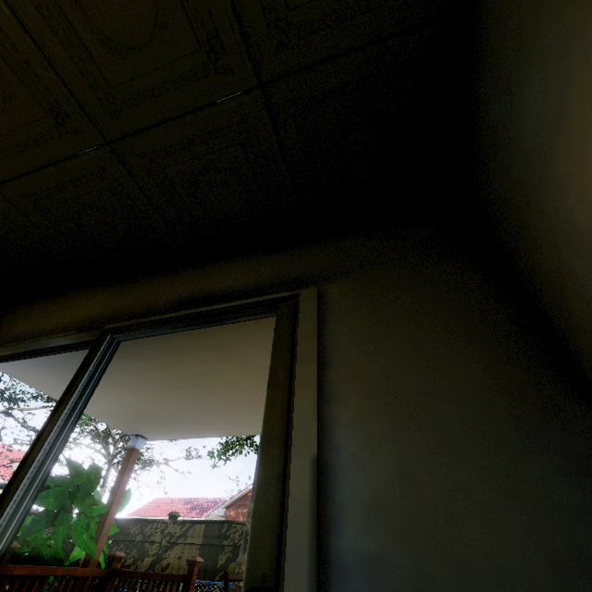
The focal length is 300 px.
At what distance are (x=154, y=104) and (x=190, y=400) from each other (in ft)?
10.5

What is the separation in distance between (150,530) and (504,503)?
1189 centimetres

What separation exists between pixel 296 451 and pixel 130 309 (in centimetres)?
164

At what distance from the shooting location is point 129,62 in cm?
150

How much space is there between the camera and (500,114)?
1.19 metres

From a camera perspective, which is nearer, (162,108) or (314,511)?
(314,511)

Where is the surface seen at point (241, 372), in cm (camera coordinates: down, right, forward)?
(81, -57, 314)

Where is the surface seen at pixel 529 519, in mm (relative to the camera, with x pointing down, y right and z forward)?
(618, 647, 819)

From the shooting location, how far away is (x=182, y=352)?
2914 mm

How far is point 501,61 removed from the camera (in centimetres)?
112

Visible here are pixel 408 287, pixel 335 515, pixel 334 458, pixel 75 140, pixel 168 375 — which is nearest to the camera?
pixel 335 515

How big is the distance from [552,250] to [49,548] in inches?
235

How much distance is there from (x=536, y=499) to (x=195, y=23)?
224 centimetres

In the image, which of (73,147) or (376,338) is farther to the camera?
(73,147)

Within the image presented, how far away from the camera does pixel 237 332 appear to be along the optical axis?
2.62 metres

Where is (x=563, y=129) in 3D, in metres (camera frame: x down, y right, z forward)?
(-0.48, 0.78, 0.86)

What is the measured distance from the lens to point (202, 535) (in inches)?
343

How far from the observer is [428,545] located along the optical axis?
85cm

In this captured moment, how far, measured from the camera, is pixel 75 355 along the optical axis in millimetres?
3061

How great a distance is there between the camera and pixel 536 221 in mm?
1081

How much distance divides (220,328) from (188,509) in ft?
183

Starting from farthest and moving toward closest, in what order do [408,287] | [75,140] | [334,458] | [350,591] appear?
[75,140] → [408,287] → [334,458] → [350,591]

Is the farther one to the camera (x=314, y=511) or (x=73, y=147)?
(x=73, y=147)
